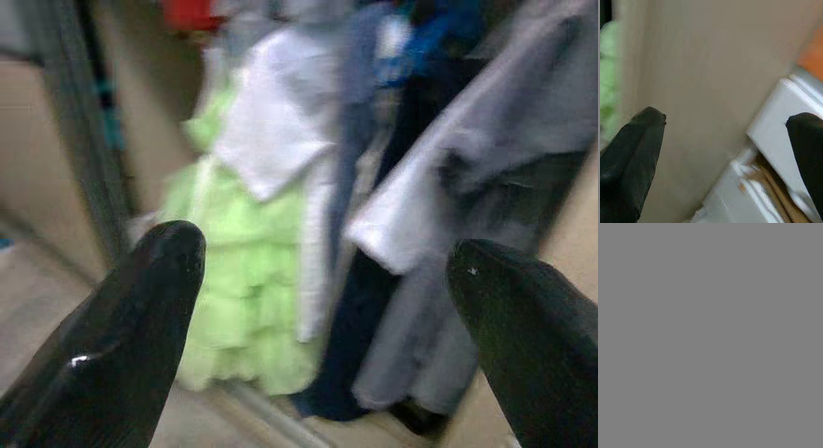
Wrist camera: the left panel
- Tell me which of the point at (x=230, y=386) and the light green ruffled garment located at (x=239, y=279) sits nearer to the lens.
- the light green ruffled garment located at (x=239, y=279)
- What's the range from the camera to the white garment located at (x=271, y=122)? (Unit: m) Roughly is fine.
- 0.52 m
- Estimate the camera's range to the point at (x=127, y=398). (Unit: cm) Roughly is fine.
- 6 cm
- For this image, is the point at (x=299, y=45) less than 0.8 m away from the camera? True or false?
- true
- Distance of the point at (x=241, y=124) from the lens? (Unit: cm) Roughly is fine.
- 53 cm
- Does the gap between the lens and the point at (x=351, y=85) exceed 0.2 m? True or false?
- true
